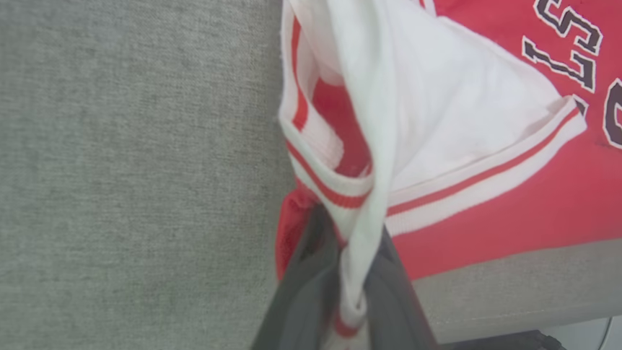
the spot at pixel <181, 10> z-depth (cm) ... 14.4
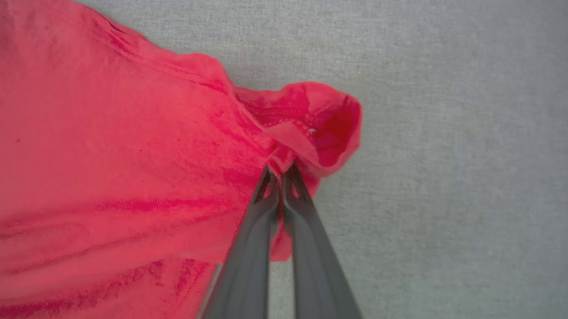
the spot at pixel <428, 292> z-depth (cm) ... 14.7
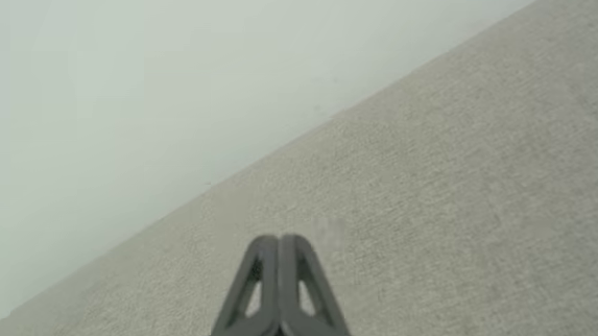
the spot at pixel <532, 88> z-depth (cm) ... 32.9
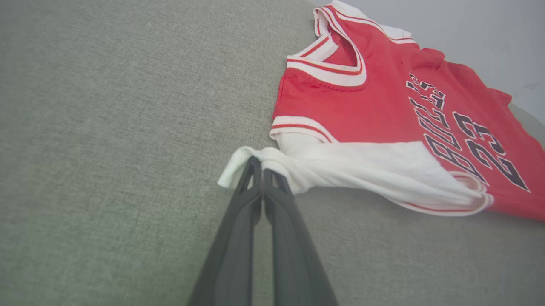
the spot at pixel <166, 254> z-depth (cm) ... 11.2
